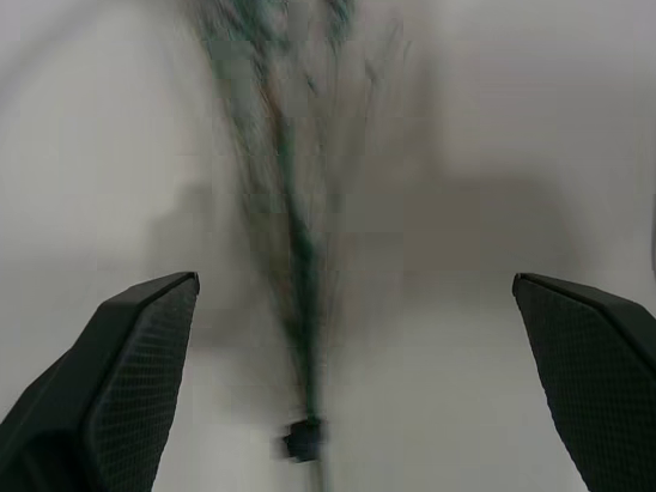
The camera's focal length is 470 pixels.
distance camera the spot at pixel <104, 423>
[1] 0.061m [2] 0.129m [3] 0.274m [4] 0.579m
1

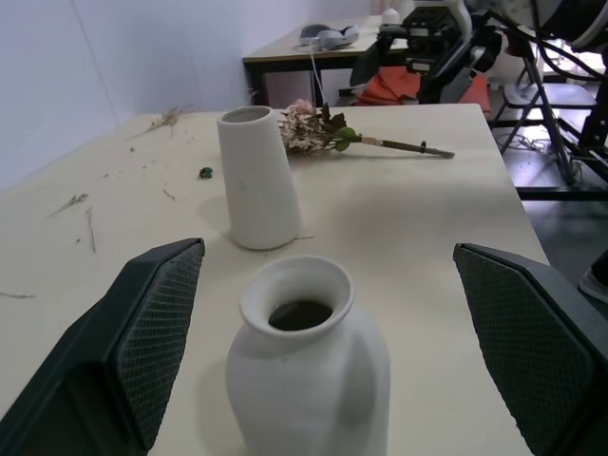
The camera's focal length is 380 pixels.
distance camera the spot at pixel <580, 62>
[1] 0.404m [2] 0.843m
1

